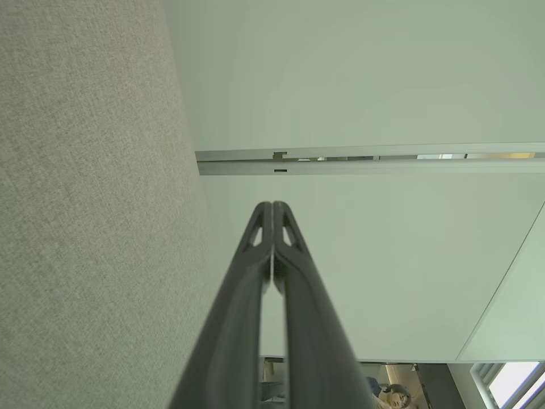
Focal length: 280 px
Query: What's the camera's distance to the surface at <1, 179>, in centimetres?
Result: 13.5 centimetres
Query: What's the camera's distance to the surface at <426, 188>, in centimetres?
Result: 75.9 centimetres
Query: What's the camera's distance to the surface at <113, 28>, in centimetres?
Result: 22.3 centimetres
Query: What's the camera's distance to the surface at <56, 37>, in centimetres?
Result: 16.6 centimetres
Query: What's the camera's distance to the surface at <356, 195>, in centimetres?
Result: 78.2 centimetres
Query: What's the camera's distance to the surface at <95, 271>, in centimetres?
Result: 20.5 centimetres
